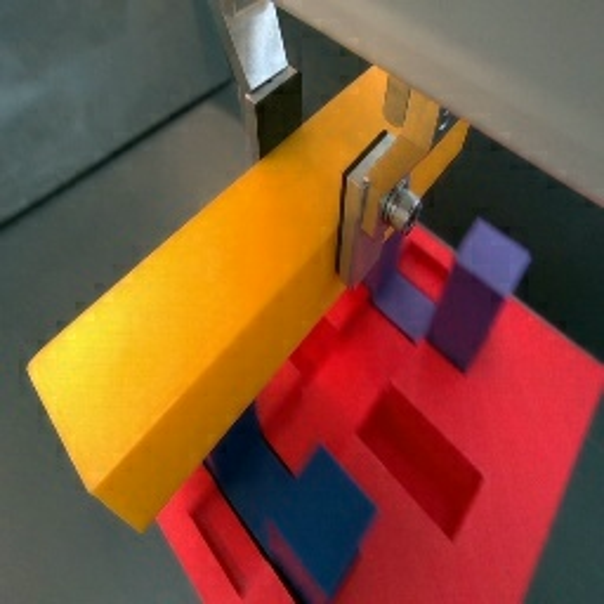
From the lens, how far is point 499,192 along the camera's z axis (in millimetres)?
296

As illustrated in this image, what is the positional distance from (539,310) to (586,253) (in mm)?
52

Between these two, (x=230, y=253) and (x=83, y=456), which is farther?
(x=230, y=253)

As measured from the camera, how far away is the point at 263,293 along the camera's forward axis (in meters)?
0.107

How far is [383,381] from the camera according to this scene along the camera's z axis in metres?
0.234

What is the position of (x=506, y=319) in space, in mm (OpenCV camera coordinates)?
(139, 9, 242)

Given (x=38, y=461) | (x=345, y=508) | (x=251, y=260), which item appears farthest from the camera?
(x=38, y=461)

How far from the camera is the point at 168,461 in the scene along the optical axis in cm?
10.3

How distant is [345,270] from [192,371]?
0.057 meters

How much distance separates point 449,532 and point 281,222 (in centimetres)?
16.7

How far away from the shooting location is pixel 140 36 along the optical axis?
41.9 cm

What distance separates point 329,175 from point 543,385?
179mm

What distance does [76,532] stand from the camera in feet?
0.759

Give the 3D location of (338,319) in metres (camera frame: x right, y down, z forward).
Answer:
(0.028, 0.009, 0.241)

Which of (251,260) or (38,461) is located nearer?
(251,260)

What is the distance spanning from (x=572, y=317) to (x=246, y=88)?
297 mm

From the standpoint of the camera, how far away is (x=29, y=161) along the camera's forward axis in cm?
36.5

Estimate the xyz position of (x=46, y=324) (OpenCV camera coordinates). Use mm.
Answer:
(-207, 14, 304)

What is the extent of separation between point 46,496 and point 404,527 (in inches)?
8.95

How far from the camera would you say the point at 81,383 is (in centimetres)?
9.2

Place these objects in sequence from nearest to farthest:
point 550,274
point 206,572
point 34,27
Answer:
1. point 206,572
2. point 550,274
3. point 34,27

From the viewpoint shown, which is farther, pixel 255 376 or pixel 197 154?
pixel 197 154

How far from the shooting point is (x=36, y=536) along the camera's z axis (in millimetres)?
230
